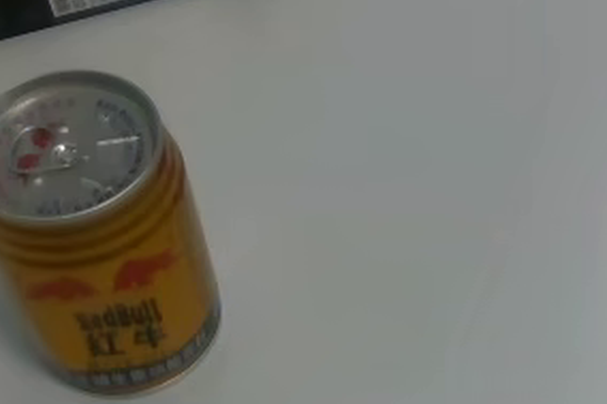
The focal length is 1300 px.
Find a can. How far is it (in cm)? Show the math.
Pixel: (71, 161)
Opposite edges: (20, 87), (180, 374)
Span in pixels = √((180 - 20)² + (374 - 87)²) = 329 px
Real span ≈ 10.7 cm
Depth = focal length × real span / span in pixels = 1300 × 10.7 / 329 = 42.3 cm
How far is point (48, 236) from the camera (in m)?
0.375
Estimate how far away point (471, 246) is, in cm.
47.2
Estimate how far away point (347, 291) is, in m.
0.463
